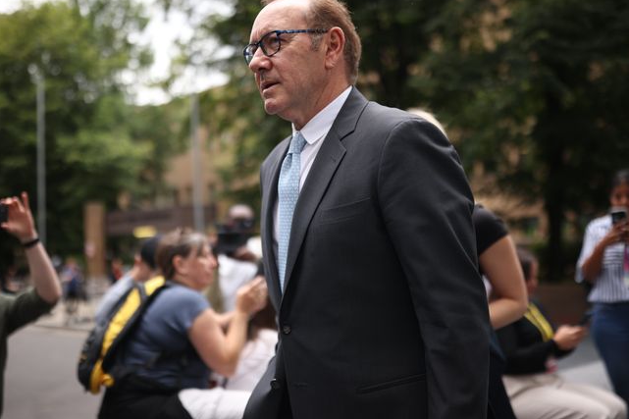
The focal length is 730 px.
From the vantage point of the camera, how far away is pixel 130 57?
37.9 meters

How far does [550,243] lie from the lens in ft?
56.0

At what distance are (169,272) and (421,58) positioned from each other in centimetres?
1173

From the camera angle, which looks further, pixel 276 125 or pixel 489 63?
pixel 276 125

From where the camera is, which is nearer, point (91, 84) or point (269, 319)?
point (269, 319)

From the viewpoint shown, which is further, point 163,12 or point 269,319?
point 163,12

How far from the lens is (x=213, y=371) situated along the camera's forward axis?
152 inches

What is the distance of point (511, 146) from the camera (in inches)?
608

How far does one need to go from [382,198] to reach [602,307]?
11.7ft

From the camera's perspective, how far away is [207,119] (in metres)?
20.6

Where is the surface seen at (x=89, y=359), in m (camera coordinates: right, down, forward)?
(-1.12, 0.75, 3.64)

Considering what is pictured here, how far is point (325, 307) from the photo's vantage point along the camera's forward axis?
6.22 feet

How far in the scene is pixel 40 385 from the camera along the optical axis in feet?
32.7

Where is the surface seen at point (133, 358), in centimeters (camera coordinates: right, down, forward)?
(-88, 73, 357)

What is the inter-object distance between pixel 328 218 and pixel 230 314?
3.11 meters

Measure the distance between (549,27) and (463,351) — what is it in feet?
38.6

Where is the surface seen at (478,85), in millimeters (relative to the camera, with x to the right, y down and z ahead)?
(2962, -2235, 13361)

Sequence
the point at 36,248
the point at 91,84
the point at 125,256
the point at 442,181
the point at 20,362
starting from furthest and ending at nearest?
the point at 125,256 → the point at 91,84 → the point at 20,362 → the point at 36,248 → the point at 442,181

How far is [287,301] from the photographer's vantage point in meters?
1.98

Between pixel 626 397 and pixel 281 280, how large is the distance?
332 centimetres

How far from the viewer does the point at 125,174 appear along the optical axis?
36114 mm

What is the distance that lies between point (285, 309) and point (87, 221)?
115 feet

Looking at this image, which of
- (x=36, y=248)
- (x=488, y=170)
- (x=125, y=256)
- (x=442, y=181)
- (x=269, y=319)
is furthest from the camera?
(x=125, y=256)
